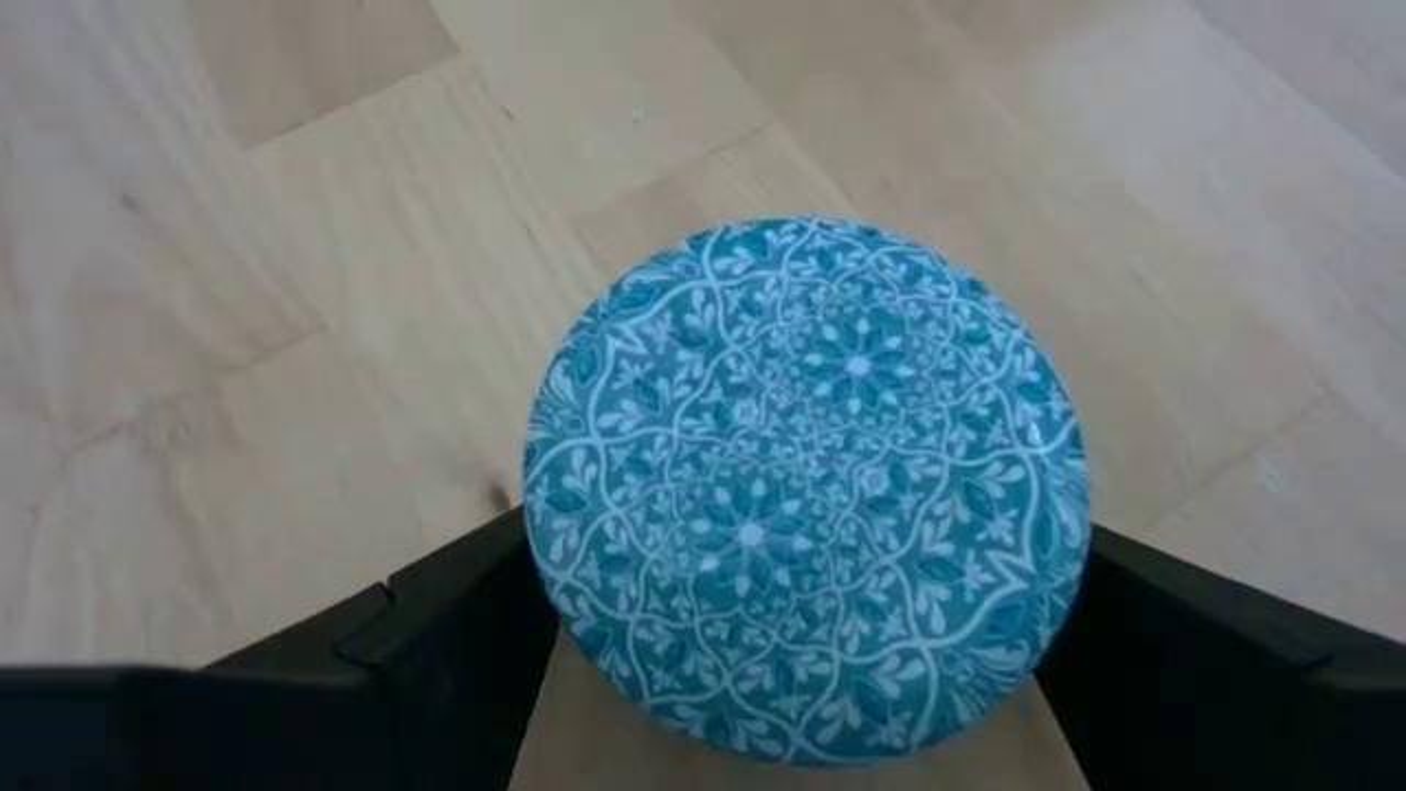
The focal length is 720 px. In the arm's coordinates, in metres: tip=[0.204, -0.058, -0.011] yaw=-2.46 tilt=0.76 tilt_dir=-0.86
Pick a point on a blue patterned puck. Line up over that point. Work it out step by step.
Blue patterned puck: pixel (802, 488)
Spot straight below the gripper: (778, 526)
Error right in the picture ≈ 0.000 m
Error up in the picture ≈ -0.006 m (measured in the arm's xy plane; from this camera angle, the point appears above the landing spot)
Picture right, in the arm's axes = (cos(yaw), sin(yaw)) = (cos(-2.46), sin(-2.46)) = (-0.777, -0.630)
Picture up, in the arm's axes = (-sin(yaw), cos(yaw)) = (0.630, -0.777)
Move = error right * picture right + error up * picture up = 0.000 * (-0.777, -0.630) + (-0.006) * (0.630, -0.777) = (-0.004, 0.005) m
Target = tip + move = (0.204, -0.058) + (-0.004, 0.005) = (0.200, -0.053) m
Length of the move = sqrt((-0.004)^2 + 0.005^2) = 0.006 m
Lined up before moving (within 0.02 m)? 0.006 < 0.02, so yes
